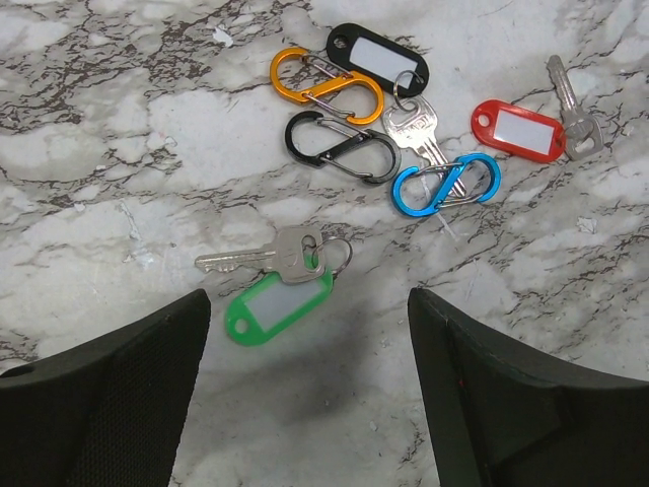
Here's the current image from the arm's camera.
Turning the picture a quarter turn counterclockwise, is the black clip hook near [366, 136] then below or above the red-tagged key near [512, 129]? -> Below.
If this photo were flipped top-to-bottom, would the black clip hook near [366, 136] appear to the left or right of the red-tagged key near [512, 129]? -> Left.
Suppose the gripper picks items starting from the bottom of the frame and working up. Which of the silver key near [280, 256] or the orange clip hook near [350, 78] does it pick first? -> The silver key.
